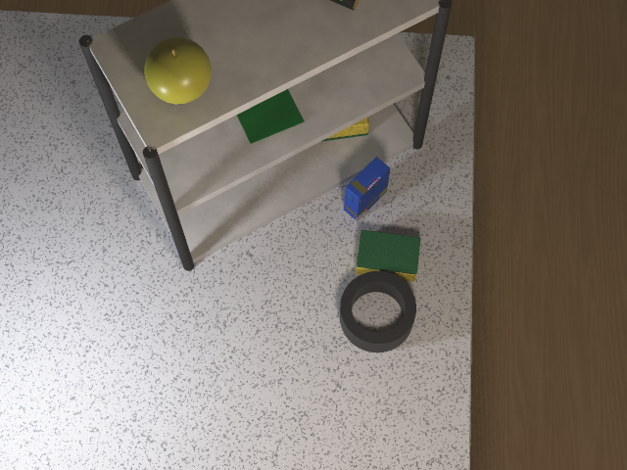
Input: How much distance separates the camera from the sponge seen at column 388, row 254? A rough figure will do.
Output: 1.5 meters
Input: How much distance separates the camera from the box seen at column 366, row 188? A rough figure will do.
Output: 1.5 meters
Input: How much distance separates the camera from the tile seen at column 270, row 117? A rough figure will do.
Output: 1.4 meters
